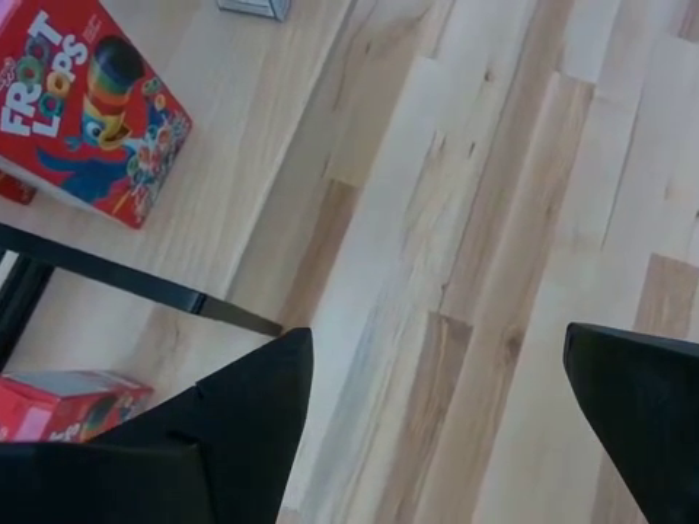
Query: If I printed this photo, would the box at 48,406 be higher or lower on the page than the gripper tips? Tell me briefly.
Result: In the photo, the box at 48,406 appears lower than the gripper tips.
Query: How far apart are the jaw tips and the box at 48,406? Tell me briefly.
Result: 26.6 cm from the fingertips.
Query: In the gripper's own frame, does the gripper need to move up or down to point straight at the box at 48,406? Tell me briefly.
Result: Move the gripper down.
